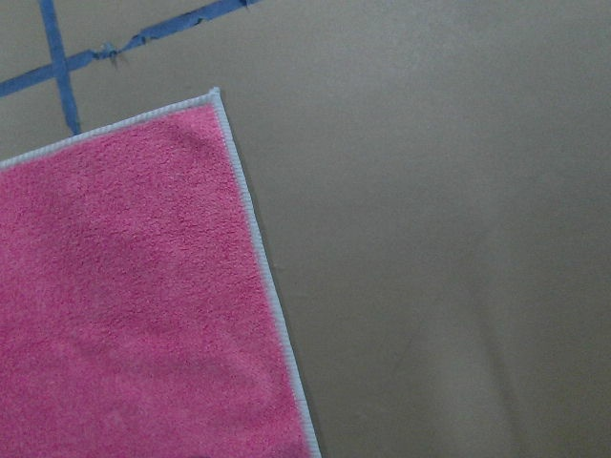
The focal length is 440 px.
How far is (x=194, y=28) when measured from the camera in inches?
11.02

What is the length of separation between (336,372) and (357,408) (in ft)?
0.07

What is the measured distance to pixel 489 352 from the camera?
9.47 inches

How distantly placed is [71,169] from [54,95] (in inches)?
2.09

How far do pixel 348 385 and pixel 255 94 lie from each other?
0.593 ft

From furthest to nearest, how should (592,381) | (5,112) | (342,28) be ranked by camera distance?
(5,112)
(342,28)
(592,381)

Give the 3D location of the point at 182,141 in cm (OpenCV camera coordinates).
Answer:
(-7.6, -5.3, 27.3)

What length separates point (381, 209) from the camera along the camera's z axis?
25.5 cm

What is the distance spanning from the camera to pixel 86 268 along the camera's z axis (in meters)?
0.28

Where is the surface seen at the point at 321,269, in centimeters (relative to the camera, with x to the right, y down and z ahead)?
(0.8, 2.5, 25.8)

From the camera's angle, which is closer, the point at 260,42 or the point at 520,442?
the point at 520,442

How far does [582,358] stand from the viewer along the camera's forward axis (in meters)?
0.23

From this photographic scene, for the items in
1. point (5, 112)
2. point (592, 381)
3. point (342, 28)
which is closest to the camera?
point (592, 381)

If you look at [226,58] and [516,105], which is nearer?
[516,105]

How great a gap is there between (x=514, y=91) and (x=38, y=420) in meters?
0.35

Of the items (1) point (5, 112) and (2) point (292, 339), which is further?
(1) point (5, 112)

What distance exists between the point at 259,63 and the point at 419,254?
15.1 cm

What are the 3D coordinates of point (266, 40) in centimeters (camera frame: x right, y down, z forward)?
(-2.5, -11.5, 27.2)

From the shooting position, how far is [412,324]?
0.812 feet

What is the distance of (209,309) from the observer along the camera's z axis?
26.2 cm

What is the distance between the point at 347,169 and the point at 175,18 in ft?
0.49

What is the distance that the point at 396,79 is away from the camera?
0.26 metres

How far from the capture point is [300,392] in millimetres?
251
